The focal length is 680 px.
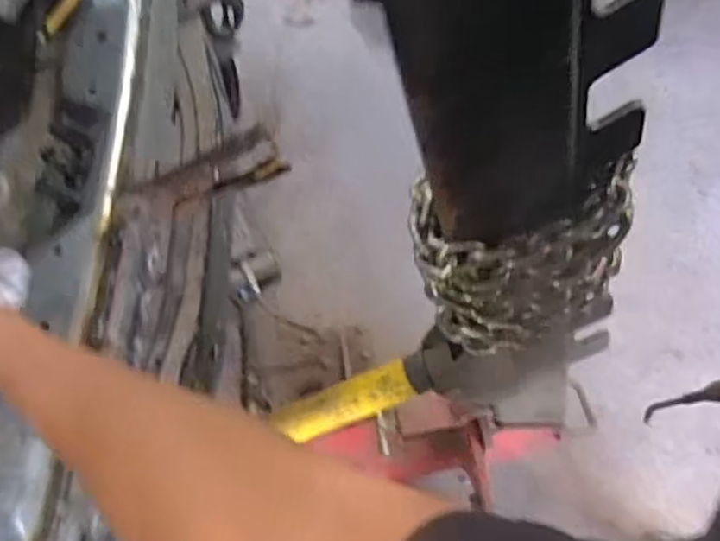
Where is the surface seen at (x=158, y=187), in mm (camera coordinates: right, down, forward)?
(-193, -80, 649)

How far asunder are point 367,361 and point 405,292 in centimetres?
18.2

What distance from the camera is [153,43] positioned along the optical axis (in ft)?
3.27

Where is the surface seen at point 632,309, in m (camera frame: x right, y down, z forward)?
(0.570, 0.082, 1.419)

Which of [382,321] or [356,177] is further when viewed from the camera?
[356,177]

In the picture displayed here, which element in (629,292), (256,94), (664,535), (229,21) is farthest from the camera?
(256,94)

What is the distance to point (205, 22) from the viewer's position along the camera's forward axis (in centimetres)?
103.7

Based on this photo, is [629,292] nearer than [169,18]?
No

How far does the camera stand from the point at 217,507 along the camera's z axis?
277mm

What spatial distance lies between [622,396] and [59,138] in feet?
3.63

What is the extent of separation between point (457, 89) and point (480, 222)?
15.8 cm

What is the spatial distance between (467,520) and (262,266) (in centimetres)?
126.1

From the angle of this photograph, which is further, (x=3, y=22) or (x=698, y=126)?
(x=698, y=126)

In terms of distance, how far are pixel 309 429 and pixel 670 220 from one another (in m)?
1.01

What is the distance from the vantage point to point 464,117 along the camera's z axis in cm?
48.1

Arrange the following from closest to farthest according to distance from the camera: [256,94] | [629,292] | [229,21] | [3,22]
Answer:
[3,22] → [229,21] → [629,292] → [256,94]

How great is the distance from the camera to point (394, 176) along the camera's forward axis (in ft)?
5.36

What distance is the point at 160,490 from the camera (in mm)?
284

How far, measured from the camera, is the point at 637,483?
1.29m

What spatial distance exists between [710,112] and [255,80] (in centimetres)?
111.3

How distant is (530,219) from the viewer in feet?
1.97

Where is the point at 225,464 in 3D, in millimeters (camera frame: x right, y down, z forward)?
(-59, 86, 299)

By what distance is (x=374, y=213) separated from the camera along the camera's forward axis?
1598 millimetres
